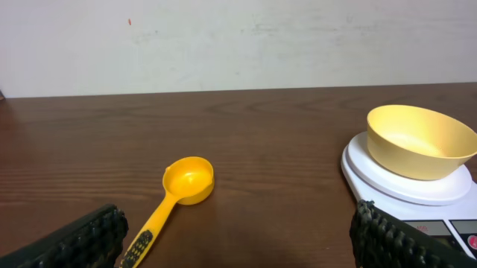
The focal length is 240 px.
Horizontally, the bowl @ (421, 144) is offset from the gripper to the right.
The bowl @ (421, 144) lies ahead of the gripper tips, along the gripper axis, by 217 millimetres.
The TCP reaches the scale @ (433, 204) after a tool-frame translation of 215 millimetres to the right, 115 millimetres down and 135 millimetres forward.
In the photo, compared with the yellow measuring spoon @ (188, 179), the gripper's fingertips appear lower.
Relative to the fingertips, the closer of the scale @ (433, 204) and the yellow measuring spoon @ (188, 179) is the yellow measuring spoon.
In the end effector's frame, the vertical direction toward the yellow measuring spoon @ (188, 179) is down.
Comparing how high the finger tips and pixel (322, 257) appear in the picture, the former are higher.
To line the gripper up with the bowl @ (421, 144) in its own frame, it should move 246 millimetres to the right and 83 millimetres down.
